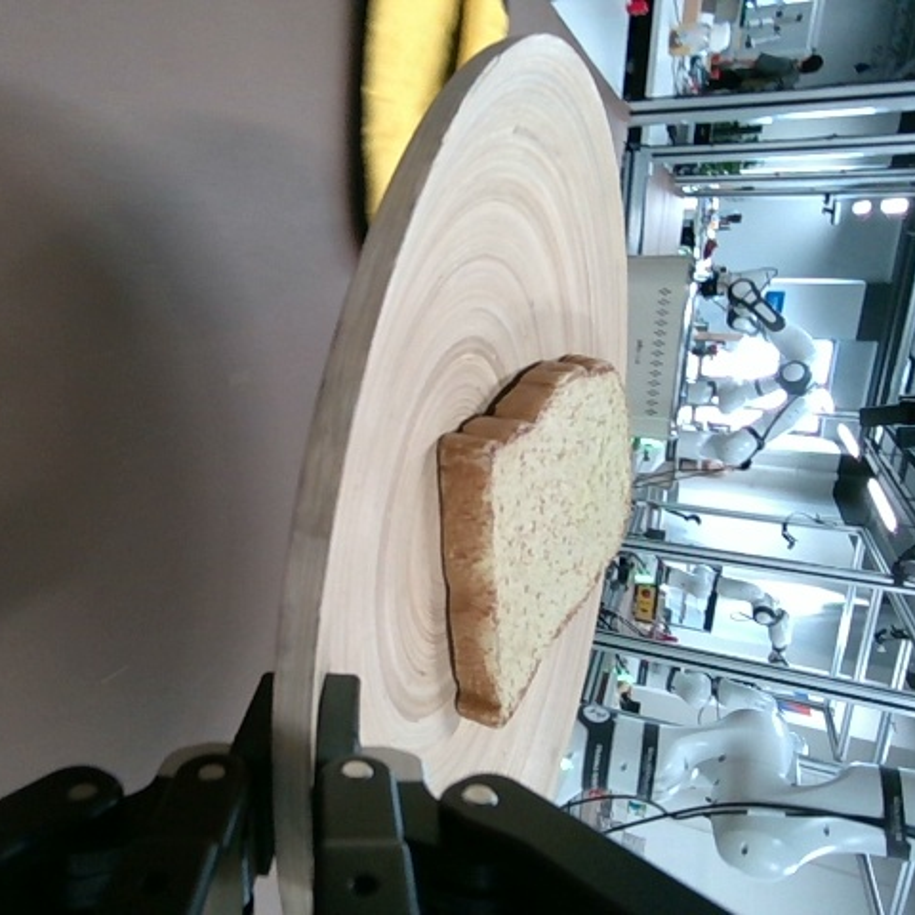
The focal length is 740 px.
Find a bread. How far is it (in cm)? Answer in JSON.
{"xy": [546, 517], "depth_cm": 26.0}
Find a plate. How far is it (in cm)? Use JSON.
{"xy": [479, 286], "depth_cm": 22.1}
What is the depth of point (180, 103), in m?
0.291
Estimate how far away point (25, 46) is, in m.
0.225
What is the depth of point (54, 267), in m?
0.245
